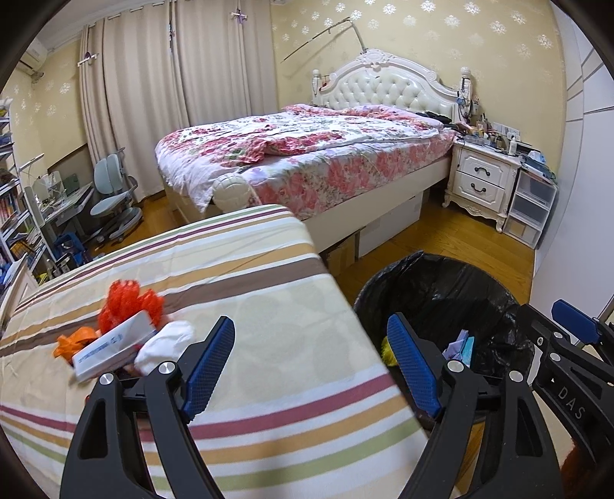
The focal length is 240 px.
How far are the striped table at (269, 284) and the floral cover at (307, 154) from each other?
58.8 centimetres
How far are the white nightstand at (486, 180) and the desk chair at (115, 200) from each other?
303.9 centimetres
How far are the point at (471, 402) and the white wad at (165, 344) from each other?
17.2 centimetres
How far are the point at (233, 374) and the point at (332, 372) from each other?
7.6 centimetres
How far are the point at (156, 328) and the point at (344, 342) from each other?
18.2 centimetres
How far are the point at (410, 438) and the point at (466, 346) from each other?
27.7 centimetres
